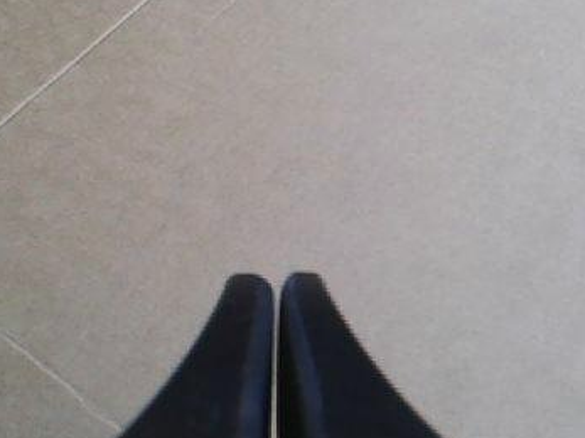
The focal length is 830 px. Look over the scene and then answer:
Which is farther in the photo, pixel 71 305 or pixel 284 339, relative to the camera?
pixel 71 305

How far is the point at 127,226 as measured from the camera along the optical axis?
0.269 m

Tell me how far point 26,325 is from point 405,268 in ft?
0.380

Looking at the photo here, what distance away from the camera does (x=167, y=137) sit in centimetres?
28.7

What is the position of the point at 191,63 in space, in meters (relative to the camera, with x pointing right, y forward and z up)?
(-0.038, 0.304, 0.058)

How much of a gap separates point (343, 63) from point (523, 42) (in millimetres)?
68

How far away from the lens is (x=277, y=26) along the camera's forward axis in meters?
0.313

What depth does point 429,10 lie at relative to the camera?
0.318 m

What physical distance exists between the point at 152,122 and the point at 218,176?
3.3 centimetres

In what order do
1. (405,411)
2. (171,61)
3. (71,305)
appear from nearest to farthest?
(405,411) → (71,305) → (171,61)

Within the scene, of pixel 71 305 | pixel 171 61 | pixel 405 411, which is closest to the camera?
pixel 405 411

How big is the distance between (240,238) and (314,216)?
25mm

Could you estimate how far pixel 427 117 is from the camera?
293 mm

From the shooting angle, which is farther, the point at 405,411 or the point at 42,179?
the point at 42,179

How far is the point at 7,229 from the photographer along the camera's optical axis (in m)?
0.268

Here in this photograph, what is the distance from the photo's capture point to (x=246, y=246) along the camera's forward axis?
26.6cm

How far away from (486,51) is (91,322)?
171mm

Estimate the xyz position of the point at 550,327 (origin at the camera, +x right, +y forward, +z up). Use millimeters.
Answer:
(75, 255, -31)

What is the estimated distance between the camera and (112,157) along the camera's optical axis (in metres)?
0.282

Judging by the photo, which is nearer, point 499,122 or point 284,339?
point 284,339

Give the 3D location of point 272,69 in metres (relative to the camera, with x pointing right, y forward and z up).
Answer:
(-0.007, 0.302, 0.055)

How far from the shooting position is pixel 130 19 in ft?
1.031

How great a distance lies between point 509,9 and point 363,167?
0.314 feet
